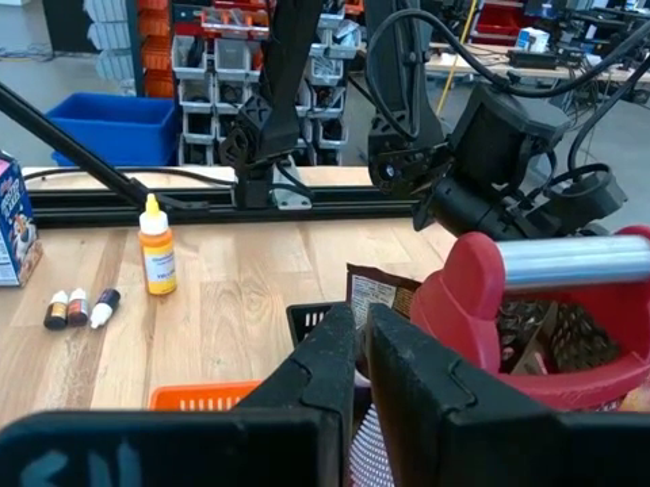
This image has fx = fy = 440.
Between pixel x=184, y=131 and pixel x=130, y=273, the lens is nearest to pixel x=130, y=273.
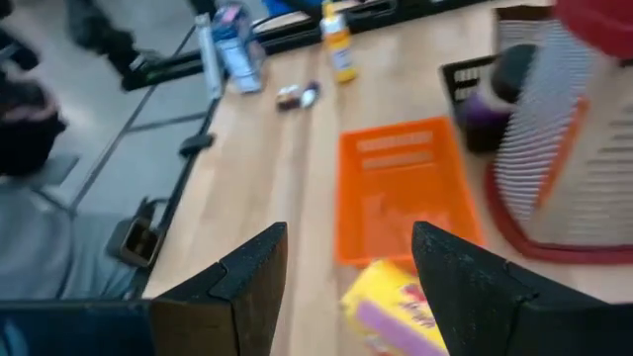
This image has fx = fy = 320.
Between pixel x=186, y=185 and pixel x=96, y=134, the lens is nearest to pixel x=186, y=185.
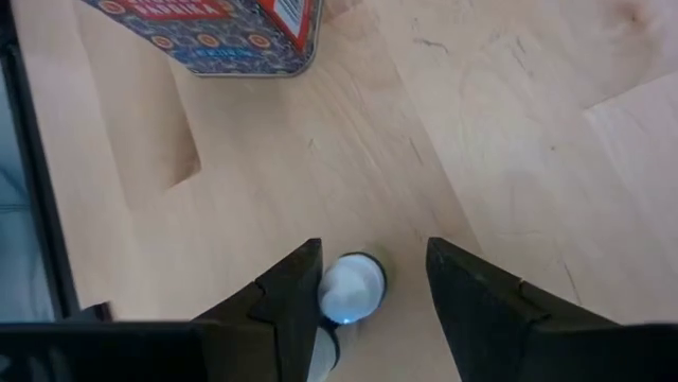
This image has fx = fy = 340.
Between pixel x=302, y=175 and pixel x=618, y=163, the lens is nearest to pixel x=618, y=163.
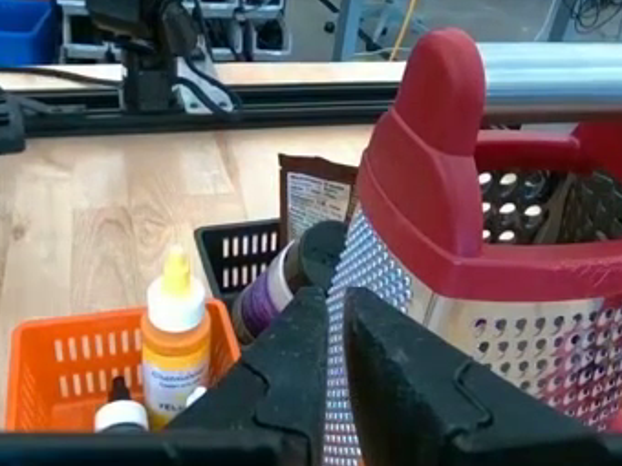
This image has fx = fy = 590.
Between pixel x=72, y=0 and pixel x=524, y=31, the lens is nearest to pixel x=72, y=0.
